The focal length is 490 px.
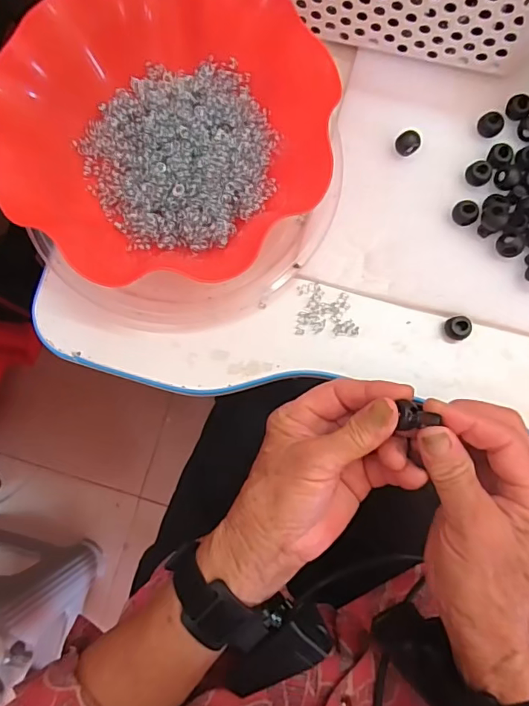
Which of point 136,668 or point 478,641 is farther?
point 136,668

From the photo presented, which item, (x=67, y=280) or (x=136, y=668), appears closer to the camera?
(x=136, y=668)

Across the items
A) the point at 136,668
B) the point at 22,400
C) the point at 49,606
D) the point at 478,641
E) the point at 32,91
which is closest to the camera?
the point at 478,641

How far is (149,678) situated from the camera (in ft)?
0.952

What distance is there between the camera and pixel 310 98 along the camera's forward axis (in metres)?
0.337

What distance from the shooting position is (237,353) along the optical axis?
359 millimetres

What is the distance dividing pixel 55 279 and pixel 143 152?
0.113 metres

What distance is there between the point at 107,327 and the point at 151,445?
670mm

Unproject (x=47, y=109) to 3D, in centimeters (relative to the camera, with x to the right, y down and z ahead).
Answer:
(-15.7, -17.6, 35.3)

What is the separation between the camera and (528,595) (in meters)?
0.250

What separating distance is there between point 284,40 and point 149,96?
0.105 meters

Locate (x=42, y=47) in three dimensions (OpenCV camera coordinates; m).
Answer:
(-0.154, -0.212, 0.339)

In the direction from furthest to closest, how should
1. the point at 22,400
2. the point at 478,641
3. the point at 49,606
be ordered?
1. the point at 22,400
2. the point at 49,606
3. the point at 478,641

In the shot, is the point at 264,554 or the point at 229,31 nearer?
the point at 264,554

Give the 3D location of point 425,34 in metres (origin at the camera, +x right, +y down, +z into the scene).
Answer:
(0.115, -0.228, 0.357)

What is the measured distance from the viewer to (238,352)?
35.9 cm

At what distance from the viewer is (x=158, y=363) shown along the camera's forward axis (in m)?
0.358

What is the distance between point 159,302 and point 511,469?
0.833 feet

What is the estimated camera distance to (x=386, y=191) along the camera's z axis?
36.9cm

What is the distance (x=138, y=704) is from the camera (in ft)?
0.943

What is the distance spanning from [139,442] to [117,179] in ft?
2.351

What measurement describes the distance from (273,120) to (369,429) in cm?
23.8

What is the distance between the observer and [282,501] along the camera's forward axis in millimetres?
280
